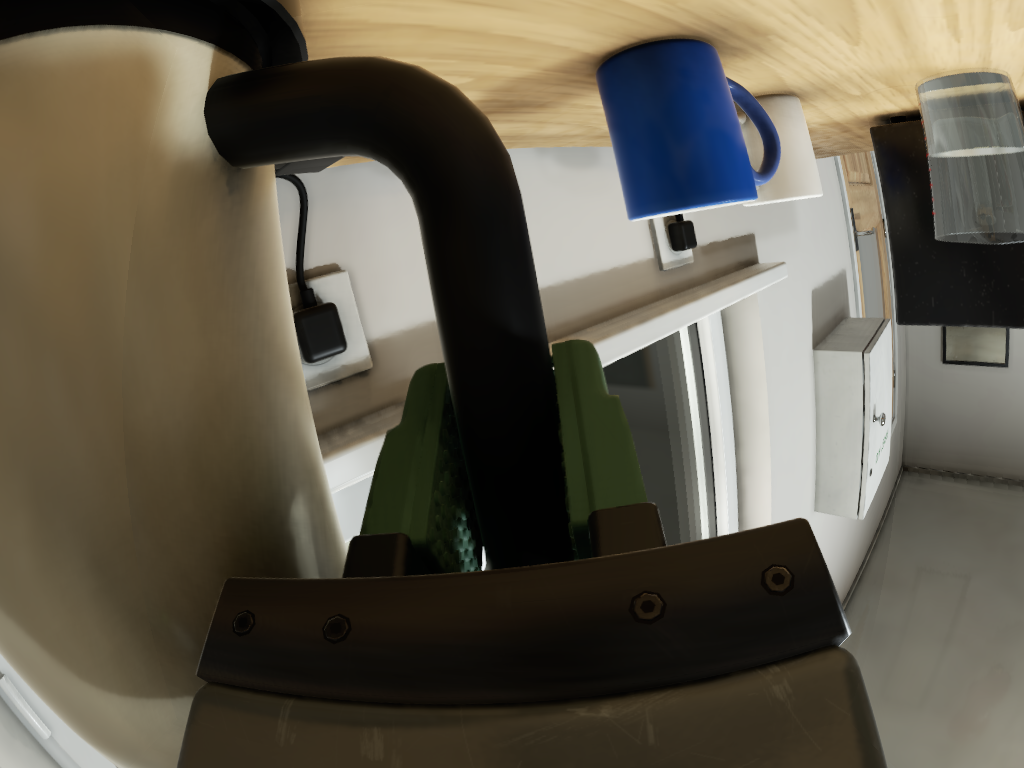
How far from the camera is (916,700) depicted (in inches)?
42.93

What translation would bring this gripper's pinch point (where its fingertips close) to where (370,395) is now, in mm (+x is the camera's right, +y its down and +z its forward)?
(-120, 3, 275)

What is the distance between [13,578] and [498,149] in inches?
5.15

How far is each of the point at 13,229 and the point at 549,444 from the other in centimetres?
11.3

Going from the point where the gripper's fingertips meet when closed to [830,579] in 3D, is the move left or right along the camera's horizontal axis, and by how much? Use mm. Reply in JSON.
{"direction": "right", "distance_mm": 41}

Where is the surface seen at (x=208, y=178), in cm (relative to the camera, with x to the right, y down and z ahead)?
(-6.5, -4.4, 8.6)

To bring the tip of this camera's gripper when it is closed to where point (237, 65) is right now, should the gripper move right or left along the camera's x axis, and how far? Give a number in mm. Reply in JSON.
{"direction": "left", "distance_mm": 69}

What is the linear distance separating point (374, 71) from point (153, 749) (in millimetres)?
163

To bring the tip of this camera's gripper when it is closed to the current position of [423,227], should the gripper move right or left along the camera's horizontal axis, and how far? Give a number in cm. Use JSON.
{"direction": "left", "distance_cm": 1.8}

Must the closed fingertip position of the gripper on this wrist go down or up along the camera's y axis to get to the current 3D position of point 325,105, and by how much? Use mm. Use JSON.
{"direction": "up", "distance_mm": 61}

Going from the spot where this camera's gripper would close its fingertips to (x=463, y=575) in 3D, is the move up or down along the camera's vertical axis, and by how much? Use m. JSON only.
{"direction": "down", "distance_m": 0.021}

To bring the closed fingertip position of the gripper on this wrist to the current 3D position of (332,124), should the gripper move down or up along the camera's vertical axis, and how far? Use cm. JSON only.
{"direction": "up", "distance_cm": 5.8}

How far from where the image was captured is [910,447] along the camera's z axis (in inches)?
92.40

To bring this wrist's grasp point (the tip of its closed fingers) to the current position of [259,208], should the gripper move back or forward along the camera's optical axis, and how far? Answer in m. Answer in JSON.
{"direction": "back", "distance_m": 0.024}

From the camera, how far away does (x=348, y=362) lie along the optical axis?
0.383m

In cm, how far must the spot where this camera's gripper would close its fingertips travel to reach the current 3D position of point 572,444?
4.2

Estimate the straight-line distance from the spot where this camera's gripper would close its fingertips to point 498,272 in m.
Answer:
0.048

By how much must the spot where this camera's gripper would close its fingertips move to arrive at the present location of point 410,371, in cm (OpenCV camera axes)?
(-9.0, -1.7, 29.7)

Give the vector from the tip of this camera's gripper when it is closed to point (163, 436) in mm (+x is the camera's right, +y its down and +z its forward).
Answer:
(-68, 4, -53)

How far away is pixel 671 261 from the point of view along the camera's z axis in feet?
2.099
